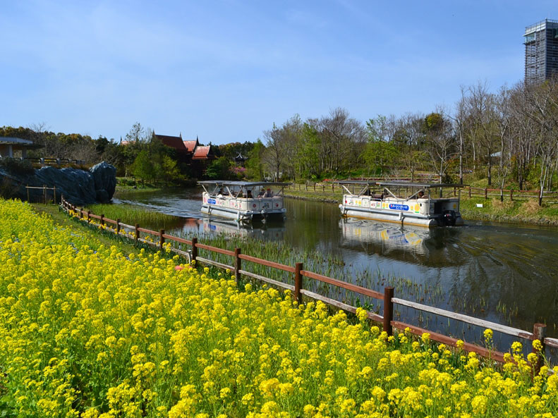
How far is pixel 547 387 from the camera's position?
410 cm

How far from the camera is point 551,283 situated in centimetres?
1322

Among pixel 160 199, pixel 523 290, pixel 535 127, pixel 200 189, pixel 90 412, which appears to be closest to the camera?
pixel 90 412

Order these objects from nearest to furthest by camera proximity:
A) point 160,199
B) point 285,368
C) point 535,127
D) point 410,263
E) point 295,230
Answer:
point 285,368 < point 410,263 < point 295,230 < point 535,127 < point 160,199

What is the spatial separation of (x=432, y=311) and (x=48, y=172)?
1531 inches

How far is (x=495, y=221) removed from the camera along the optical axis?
2722 cm

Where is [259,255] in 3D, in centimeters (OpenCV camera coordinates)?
(-71, 174, 1609)

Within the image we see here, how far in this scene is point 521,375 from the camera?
488 cm

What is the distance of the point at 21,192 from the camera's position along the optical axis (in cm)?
3338

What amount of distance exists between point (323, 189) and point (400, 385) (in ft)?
151

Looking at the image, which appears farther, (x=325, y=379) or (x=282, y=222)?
(x=282, y=222)

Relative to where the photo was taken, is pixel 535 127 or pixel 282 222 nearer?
pixel 282 222

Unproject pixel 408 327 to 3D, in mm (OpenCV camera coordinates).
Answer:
(2016, 1850, 6668)

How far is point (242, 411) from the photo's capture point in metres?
4.19

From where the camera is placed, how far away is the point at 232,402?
161 inches

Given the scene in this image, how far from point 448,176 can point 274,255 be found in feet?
109

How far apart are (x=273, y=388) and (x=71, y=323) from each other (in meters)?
3.00

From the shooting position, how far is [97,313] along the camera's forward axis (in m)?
6.00

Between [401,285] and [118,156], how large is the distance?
72.6 metres

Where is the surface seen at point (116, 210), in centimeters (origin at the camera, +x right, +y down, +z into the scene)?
(-1161, 10, 3092)

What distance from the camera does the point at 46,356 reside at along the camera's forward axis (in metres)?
5.00

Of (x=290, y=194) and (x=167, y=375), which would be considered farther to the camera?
(x=290, y=194)

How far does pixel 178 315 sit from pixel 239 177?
73.7 meters
